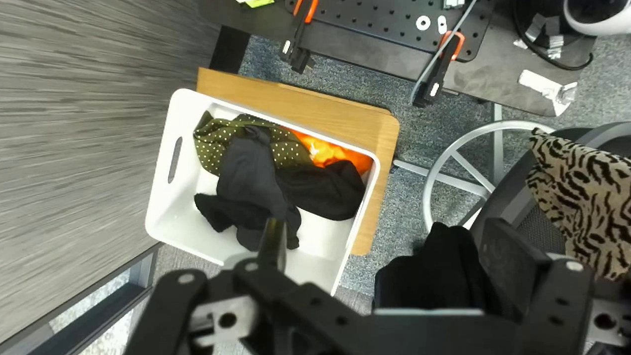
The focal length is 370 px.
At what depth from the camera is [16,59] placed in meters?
0.58

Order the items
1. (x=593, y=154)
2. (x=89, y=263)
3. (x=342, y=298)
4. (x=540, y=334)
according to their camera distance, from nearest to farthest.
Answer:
(x=540, y=334) → (x=593, y=154) → (x=89, y=263) → (x=342, y=298)

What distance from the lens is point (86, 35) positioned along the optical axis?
69.3 cm

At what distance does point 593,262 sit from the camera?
291mm

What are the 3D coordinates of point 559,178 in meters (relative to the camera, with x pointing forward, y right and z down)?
(0.363, 0.242, 0.001)

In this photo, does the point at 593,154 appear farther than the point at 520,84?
No

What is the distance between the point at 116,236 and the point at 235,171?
0.59 meters

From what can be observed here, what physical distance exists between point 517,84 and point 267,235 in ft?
1.82

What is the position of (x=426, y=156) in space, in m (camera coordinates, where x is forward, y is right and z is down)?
(1.427, 0.434, -0.083)

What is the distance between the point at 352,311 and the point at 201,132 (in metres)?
0.70

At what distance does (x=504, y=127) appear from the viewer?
3.877 feet

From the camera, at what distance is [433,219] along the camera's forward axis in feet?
4.82

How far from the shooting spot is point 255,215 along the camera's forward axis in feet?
2.43

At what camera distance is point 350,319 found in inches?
3.32

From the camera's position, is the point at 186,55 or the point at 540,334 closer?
the point at 540,334

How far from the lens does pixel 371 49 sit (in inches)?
22.69

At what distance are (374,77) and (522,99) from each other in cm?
88.0

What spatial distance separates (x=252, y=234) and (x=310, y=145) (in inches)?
8.52

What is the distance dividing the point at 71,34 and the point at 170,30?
0.31m

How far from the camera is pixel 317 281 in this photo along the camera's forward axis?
28.65 inches

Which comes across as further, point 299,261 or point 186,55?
point 186,55

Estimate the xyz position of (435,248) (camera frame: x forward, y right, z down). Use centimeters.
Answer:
(54.2, 17.8, 10.6)

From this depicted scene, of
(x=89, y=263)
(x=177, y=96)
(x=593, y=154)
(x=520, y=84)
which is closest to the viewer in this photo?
(x=593, y=154)
